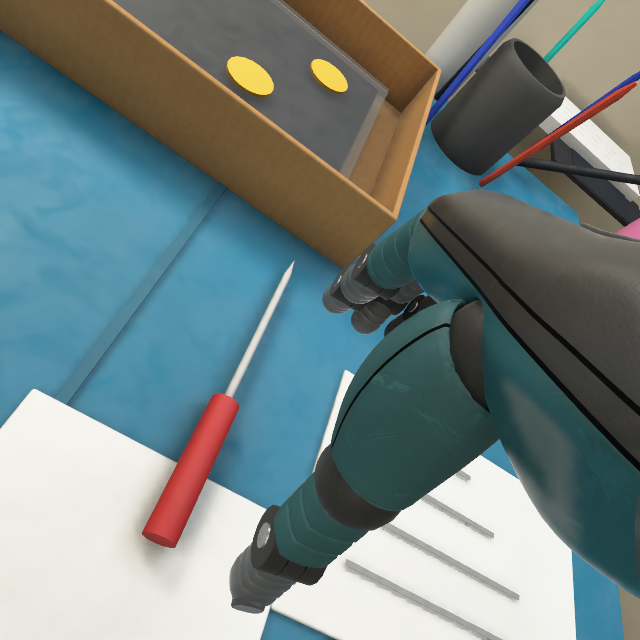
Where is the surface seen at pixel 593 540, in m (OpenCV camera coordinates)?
(0.034, 0.028, 0.061)

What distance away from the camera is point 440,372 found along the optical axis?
0.286 feet

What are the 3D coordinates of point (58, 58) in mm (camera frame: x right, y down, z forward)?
(-205, -205, 379)

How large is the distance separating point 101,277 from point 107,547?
0.554 feet

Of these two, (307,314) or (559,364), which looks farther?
(307,314)

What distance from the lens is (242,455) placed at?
32.2 centimetres

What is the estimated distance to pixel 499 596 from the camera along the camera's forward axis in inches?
14.76

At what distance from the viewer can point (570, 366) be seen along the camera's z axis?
0.208 feet

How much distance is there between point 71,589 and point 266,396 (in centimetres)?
16.1

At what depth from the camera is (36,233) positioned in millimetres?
318

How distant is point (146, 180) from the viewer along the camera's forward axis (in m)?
0.385

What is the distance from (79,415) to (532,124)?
2.052ft

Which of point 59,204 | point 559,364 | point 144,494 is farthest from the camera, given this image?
point 59,204

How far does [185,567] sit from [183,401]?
0.098 metres

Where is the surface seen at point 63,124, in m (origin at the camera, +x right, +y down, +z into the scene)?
(-0.195, -0.148, 0.368)

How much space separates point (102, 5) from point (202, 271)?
19.6 centimetres

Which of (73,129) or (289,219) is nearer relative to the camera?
(73,129)

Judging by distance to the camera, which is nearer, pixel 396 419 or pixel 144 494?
pixel 396 419

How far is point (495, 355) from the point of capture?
0.075 m

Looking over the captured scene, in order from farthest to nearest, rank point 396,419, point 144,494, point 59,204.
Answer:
point 59,204, point 144,494, point 396,419

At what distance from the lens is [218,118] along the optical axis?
1.241ft

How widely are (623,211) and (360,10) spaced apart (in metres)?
0.672

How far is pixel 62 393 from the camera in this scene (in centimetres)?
27.9
